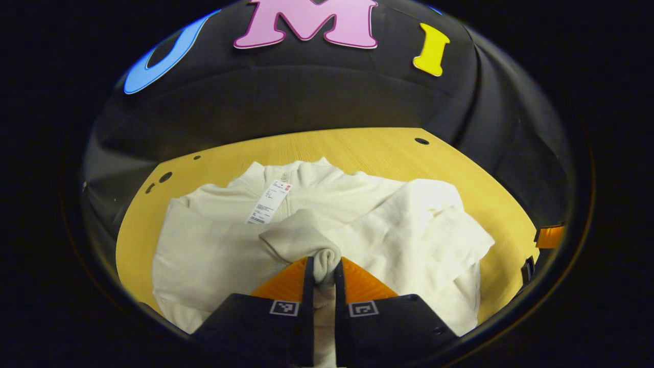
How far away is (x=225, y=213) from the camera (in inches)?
8.89

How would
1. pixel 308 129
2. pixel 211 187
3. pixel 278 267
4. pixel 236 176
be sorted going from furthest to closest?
pixel 308 129 > pixel 236 176 > pixel 211 187 > pixel 278 267

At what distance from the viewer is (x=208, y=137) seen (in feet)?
1.28

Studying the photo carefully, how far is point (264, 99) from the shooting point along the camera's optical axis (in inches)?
13.73

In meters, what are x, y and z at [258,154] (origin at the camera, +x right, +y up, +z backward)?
(-0.181, 0.100, -0.398)

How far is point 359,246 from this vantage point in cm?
17.6

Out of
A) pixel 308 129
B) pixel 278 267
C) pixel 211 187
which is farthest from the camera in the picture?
pixel 308 129

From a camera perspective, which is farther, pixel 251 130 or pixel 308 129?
pixel 308 129

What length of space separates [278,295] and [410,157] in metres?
0.42

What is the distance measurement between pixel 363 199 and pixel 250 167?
249 millimetres

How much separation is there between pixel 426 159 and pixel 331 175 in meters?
0.28

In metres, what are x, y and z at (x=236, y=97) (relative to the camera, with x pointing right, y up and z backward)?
(-0.232, 0.261, -0.313)

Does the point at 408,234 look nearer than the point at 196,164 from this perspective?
Yes

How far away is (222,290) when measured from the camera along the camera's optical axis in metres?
0.11

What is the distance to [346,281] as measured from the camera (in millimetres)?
95

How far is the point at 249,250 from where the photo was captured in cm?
17.3

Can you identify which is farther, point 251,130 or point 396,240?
point 251,130

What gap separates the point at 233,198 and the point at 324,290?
0.23 m

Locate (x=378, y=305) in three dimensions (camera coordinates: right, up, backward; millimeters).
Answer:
(27, -70, -60)

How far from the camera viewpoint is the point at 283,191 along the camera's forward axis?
27.0 centimetres

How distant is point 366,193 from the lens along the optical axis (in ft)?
0.88

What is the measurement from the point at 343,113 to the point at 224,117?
35.7 cm

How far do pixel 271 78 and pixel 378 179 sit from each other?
0.37 metres
